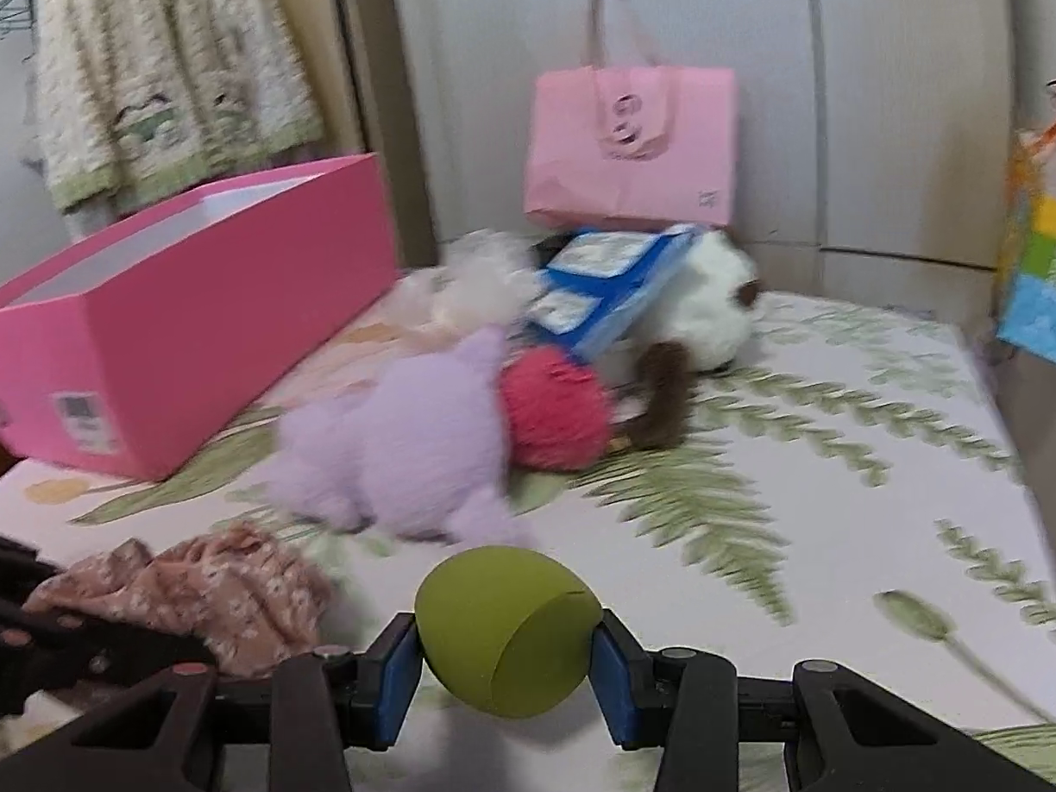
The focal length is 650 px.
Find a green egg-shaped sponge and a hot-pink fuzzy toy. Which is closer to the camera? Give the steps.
Green egg-shaped sponge: pixel (502, 620), depth ≈ 12.3 cm
Hot-pink fuzzy toy: pixel (556, 403), depth ≈ 25.7 cm
Comparison: 12.3 < 25.7
Closer: green egg-shaped sponge
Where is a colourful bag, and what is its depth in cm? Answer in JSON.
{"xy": [627, 146], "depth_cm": 84.2}
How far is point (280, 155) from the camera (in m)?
1.12
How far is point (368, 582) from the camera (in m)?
0.23
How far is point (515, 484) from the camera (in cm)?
27.0
